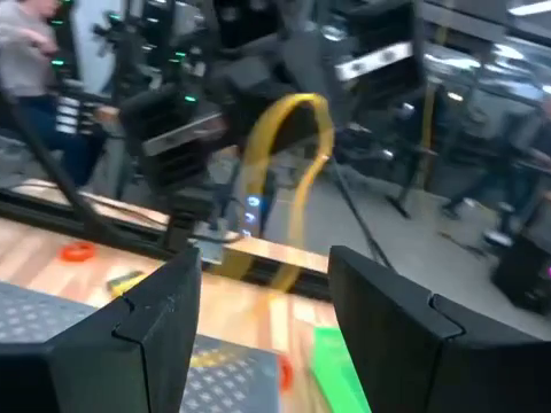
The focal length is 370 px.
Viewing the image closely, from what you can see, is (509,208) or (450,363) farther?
(509,208)

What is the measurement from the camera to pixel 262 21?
0.224 m

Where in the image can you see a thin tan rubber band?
(288,161)

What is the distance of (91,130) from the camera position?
1.683 meters

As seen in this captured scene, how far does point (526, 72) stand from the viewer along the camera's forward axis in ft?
15.358

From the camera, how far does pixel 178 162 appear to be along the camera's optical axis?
227 millimetres

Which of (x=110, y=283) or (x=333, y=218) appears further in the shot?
(x=333, y=218)

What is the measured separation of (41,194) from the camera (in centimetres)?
69.0

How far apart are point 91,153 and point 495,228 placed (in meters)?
4.551

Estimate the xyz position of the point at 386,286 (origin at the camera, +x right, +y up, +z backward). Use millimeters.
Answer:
(23, -17, -82)

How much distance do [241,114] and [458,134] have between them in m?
5.312

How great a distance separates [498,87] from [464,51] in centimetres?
61.0

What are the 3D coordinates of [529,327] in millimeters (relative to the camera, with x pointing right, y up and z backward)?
(1797, -861, -2833)

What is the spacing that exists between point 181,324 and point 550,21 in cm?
587.0

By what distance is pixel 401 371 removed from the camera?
7.4 cm

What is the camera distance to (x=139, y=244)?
0.630m

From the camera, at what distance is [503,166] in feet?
16.161

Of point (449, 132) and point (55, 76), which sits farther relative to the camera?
point (449, 132)
